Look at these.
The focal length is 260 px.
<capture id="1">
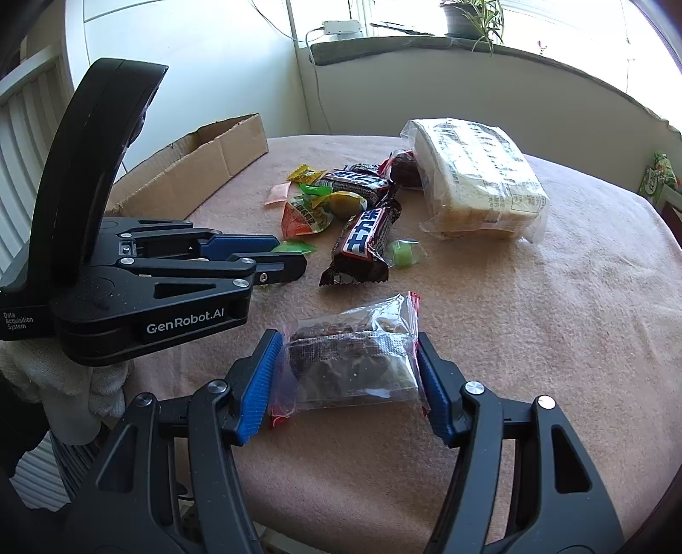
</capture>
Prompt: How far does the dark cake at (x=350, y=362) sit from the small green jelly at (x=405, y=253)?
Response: Approximately 8.7cm.

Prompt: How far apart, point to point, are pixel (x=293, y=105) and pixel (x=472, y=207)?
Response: I get 75.6cm.

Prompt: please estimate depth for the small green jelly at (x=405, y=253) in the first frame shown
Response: The small green jelly at (x=405, y=253) in the first frame shown sits about 15.7cm away.

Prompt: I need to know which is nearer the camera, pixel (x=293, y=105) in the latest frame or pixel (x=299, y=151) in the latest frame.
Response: That's pixel (x=299, y=151) in the latest frame.

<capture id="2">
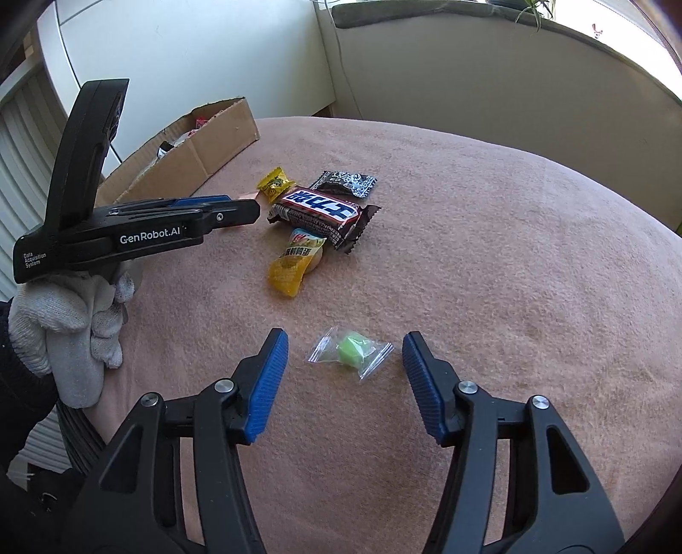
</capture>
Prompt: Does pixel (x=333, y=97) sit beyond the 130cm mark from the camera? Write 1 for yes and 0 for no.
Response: 0

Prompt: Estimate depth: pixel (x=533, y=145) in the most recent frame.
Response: 45.9cm or so.

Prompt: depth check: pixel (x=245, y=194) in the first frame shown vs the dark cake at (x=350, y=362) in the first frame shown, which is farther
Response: Pixel (x=245, y=194) in the first frame shown lies farther out.

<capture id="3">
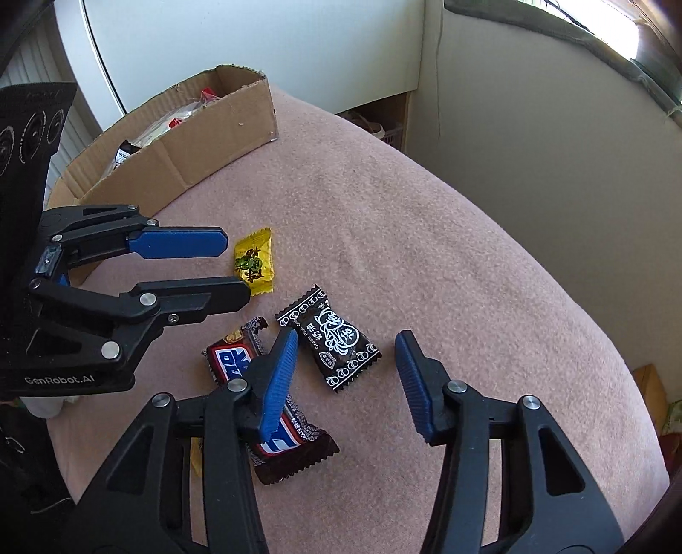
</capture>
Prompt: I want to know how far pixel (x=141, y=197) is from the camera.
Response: 15.9cm or so.

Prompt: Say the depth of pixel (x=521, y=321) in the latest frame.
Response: Depth: 12.2cm.

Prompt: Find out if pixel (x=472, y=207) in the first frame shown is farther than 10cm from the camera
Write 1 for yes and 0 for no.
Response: 1

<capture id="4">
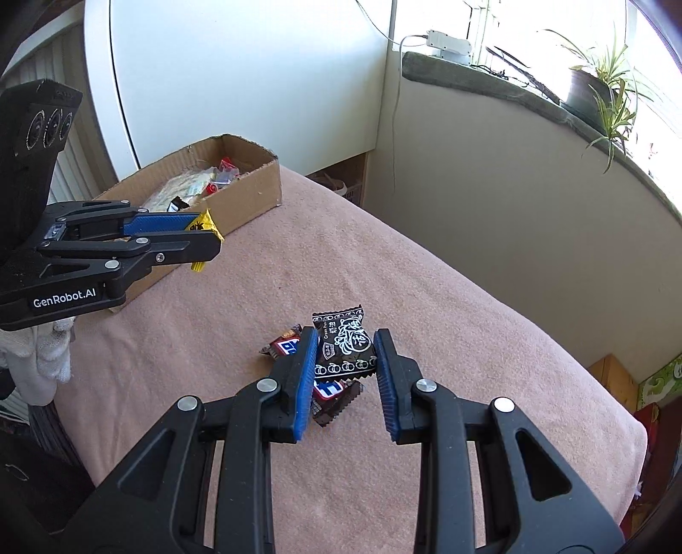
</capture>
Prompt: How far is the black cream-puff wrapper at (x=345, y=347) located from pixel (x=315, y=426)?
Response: Close to 9.0cm.

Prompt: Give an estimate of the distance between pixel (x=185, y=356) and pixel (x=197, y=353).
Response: ~1.2cm

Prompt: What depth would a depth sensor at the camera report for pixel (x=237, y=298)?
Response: About 22.6cm from the camera.

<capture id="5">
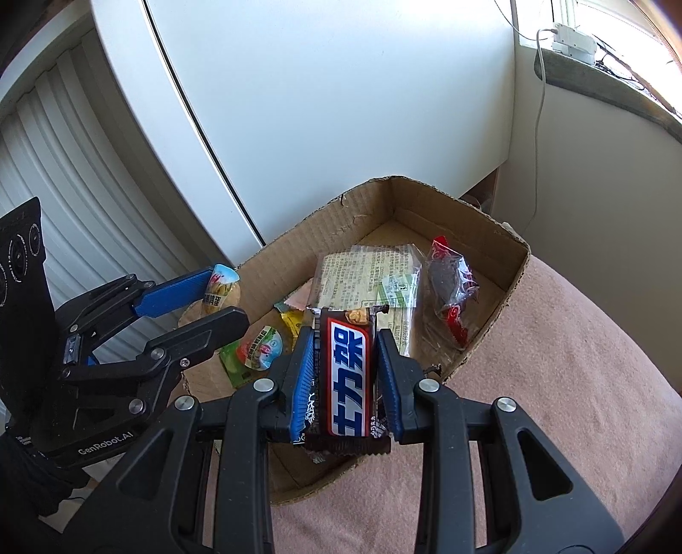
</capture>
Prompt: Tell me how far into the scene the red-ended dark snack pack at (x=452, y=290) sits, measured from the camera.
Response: That's 17.5cm.

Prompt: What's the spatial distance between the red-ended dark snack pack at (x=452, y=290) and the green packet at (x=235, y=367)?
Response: Approximately 19.3cm.

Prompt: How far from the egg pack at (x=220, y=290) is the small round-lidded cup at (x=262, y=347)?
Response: They're about 8.9cm apart.

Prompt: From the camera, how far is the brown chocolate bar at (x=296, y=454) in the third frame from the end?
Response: The camera is 8.8cm from the brown chocolate bar at (x=296, y=454) in the third frame from the end.

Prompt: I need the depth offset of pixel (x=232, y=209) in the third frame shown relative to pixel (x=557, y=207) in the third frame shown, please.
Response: Estimated -21.8cm.

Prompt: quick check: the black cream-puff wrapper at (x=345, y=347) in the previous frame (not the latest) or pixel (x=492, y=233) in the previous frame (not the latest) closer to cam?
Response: The black cream-puff wrapper at (x=345, y=347) in the previous frame (not the latest), I think.

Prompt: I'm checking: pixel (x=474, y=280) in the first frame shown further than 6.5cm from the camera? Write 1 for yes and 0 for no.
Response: 1

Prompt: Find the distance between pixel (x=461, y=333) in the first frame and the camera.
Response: Around 12.1cm.

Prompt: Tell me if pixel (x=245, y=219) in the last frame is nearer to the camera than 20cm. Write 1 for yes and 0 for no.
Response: 0

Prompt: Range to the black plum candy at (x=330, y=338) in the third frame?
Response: I'd say 12.0cm.

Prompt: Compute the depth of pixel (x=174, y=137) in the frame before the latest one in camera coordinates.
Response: The camera is 32.5cm from pixel (x=174, y=137) in the frame before the latest one.

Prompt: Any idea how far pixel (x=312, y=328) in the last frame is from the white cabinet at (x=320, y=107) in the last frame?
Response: It comes to 21.7cm.

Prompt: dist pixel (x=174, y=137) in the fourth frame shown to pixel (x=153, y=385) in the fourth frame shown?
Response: Estimated: 37.1cm.

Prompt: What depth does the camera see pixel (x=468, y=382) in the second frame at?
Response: Roughly 7.2cm from the viewpoint.

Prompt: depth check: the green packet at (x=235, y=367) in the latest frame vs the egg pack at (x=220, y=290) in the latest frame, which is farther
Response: The green packet is deeper.

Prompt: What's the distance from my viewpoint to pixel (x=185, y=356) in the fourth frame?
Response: It's about 18.2cm away.

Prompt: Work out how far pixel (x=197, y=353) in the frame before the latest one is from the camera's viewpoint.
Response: 18.6cm or so.

